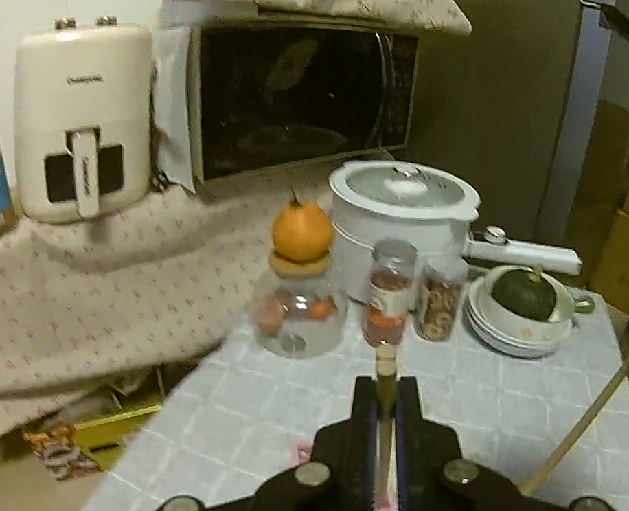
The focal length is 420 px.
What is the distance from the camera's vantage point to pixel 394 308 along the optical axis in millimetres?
537

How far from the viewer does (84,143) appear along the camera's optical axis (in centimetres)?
48.4

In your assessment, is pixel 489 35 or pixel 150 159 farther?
pixel 489 35

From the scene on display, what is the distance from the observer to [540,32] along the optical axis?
67.6cm

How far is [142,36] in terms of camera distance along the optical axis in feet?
1.774

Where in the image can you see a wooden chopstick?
[382,455]

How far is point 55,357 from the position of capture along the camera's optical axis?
0.574m

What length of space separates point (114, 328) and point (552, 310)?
2.226 feet

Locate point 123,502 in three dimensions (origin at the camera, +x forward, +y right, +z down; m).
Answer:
(0.350, -0.209, 0.245)

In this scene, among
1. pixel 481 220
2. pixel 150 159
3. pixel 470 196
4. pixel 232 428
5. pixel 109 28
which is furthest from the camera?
pixel 481 220

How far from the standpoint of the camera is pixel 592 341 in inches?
22.47

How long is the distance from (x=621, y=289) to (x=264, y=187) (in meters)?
1.088

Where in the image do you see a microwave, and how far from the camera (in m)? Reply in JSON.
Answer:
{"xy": [299, 98], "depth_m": 0.645}

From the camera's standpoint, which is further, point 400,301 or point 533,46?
point 533,46

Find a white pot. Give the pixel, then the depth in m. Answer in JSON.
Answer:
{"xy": [403, 211], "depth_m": 0.550}

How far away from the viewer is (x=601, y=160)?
756mm

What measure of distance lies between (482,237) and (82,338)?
0.673 meters

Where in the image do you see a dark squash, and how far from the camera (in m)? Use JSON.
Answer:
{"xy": [522, 301], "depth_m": 0.523}

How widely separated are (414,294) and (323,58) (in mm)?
400

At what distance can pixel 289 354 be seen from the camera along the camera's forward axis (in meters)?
0.554

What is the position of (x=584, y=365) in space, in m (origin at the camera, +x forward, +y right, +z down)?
(0.524, 0.400, 0.162)
